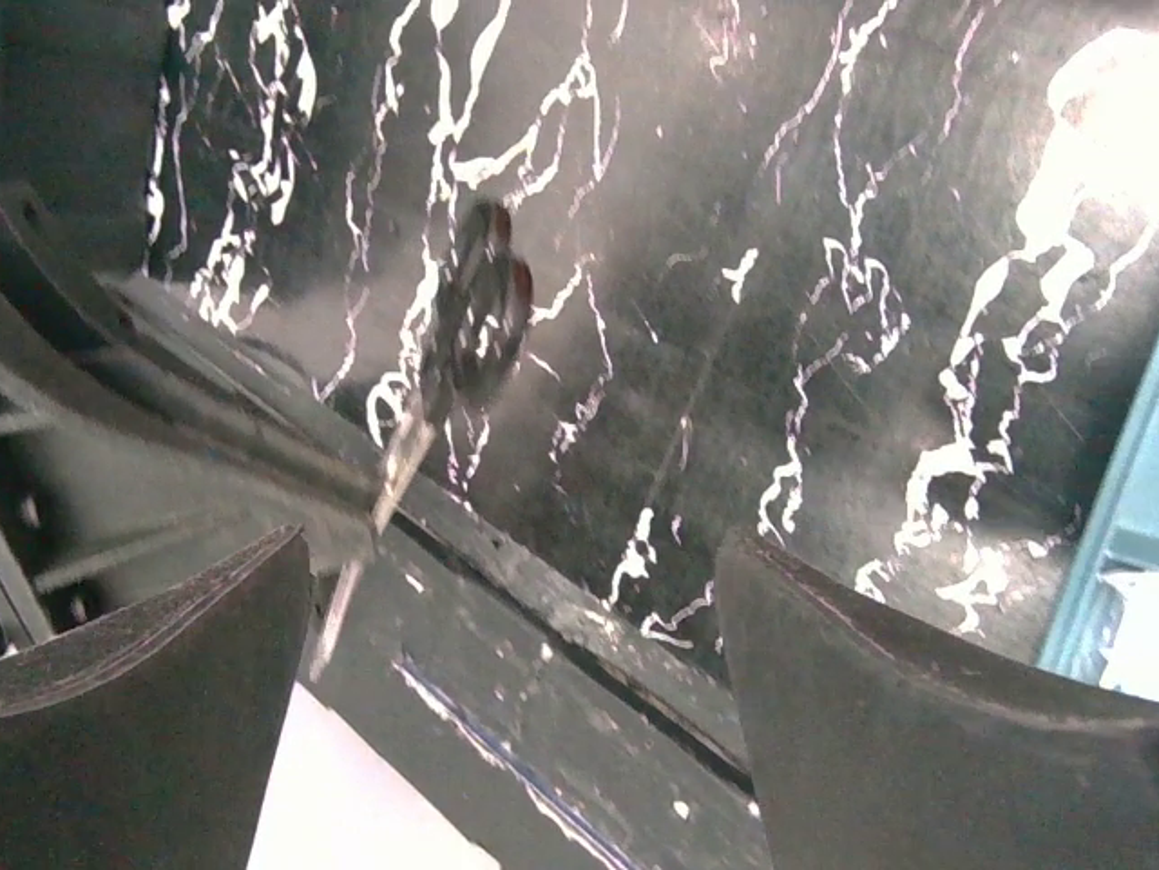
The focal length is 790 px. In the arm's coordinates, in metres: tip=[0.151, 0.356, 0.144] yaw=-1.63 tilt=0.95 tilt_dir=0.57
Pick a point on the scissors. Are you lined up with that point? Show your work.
Scissors: pixel (473, 336)
Where the gripper would land if it went straight down: (772, 453)
Offset right in the picture ≈ -0.123 m
Offset up in the picture ≈ 0.036 m
Picture right, in the arm's axes = (cos(yaw), sin(yaw)) = (cos(-1.63), sin(-1.63)) = (-0.059, -0.998)
Picture up, in the arm's axes = (-sin(yaw), cos(yaw)) = (0.998, -0.059)
Move = offset right × picture right + offset up × picture up = -0.123 × (-0.059, -0.998) + 0.036 × (0.998, -0.059) = (0.043, 0.121) m
Goal = tip + move = (0.151, 0.356) + (0.043, 0.121) = (0.194, 0.477) m
Length of the move = √(0.043² + 0.121²) = 0.128 m
Lined up (within 0.02 m)? 0.128 ≥ 0.02, so no
